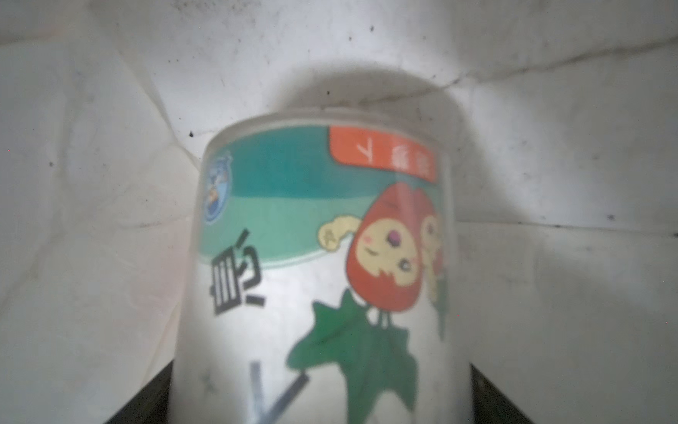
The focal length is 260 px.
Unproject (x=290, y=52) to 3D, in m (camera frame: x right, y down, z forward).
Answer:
(-0.016, -0.050, 0.086)

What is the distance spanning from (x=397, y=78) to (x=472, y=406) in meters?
0.09

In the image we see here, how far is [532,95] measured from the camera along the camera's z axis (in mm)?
81

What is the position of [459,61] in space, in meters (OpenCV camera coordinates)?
(0.036, -0.042, 0.080)

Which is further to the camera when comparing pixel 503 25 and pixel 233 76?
pixel 233 76

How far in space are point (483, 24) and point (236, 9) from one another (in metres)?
0.07

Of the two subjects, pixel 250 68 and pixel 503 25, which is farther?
pixel 250 68

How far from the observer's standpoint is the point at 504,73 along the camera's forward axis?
7.9 cm

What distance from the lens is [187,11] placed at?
80 mm

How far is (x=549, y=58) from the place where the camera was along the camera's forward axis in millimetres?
74

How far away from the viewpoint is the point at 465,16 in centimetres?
7.2

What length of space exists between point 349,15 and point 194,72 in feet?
0.20

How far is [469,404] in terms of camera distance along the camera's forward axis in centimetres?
7.1

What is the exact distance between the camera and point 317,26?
0.08 metres

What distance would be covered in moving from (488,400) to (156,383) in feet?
0.30

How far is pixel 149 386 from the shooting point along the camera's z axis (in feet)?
0.23
